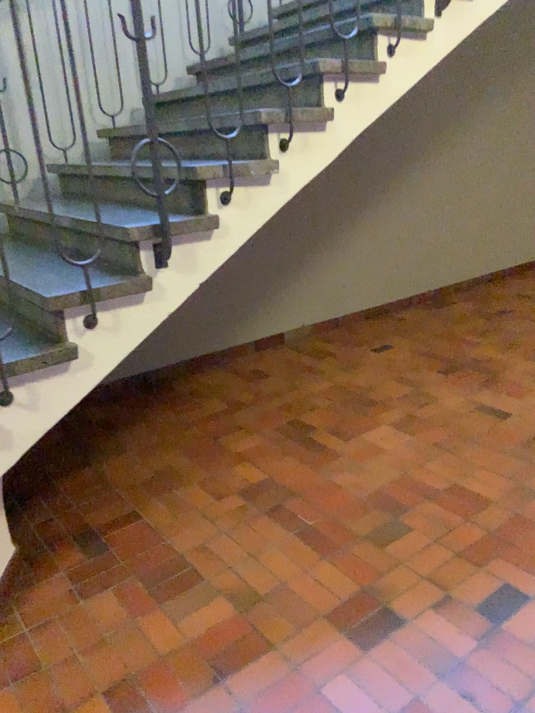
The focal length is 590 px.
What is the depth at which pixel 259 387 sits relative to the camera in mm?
3863

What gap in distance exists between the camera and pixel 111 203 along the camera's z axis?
2.50 metres

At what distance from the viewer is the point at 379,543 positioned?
2.35 meters

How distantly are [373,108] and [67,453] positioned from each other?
227cm

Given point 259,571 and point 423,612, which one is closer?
point 423,612

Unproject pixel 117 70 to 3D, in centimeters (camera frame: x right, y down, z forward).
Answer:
(-86, -160, 340)

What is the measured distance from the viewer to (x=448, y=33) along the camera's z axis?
2.59 metres

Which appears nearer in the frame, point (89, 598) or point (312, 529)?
point (89, 598)

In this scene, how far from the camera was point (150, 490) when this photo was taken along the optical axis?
279 centimetres

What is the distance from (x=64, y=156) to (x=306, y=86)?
64.8 inches

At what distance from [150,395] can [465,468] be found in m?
1.98

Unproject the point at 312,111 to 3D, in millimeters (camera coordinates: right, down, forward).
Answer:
(179, -930, 2322)

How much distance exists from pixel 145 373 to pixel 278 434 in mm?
1316

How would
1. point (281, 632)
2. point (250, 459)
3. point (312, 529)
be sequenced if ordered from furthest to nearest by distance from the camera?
point (250, 459)
point (312, 529)
point (281, 632)

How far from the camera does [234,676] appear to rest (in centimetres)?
181

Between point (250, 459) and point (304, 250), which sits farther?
point (304, 250)

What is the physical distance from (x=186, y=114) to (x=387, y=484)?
200cm

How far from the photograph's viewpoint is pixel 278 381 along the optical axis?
12.9ft

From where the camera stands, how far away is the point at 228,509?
2617mm

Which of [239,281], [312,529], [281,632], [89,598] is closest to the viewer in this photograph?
[281,632]

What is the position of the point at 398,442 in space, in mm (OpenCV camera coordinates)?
(688, 490, 3086)

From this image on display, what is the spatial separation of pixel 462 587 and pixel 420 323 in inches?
122

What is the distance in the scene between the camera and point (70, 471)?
2990mm
